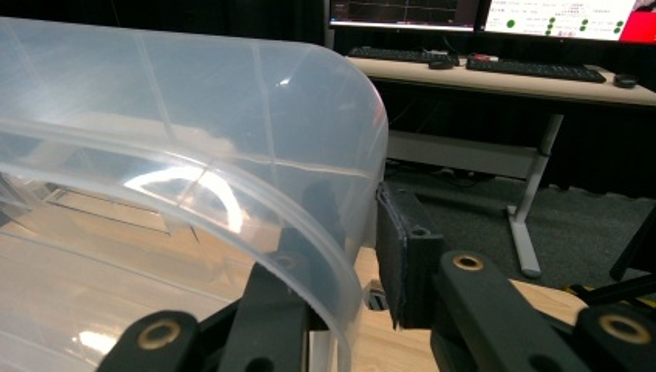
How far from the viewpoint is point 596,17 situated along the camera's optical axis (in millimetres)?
1234

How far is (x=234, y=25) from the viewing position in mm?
1705

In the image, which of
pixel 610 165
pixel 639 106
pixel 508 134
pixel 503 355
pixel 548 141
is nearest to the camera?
pixel 503 355

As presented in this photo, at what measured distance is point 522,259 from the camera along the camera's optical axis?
1385mm

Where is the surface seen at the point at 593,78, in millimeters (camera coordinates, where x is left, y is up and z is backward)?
(-889, 363, -1111)

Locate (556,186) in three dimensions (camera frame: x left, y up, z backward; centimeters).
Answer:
(-134.1, 0.3, -194.8)

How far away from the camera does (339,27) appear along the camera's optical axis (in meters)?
1.486

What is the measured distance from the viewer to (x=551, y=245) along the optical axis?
1519 millimetres

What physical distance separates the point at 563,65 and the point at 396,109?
2.421 feet

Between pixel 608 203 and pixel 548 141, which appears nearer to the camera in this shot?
pixel 548 141

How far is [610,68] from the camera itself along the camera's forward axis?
4.434 feet

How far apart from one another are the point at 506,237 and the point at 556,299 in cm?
128.9

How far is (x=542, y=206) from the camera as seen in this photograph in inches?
70.65

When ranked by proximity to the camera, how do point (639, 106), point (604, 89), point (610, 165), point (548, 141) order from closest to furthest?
point (639, 106) → point (604, 89) → point (548, 141) → point (610, 165)

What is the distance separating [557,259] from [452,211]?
49.3 cm

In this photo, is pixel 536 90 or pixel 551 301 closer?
pixel 551 301

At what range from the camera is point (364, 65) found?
4.058 feet

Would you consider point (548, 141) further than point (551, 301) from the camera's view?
Yes

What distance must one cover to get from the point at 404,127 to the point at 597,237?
1055 mm

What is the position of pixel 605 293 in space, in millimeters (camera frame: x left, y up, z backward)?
(-897, -342, -1072)

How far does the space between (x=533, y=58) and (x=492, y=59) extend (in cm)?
23.0

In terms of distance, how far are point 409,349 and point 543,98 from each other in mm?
964

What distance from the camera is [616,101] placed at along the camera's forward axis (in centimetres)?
94.5
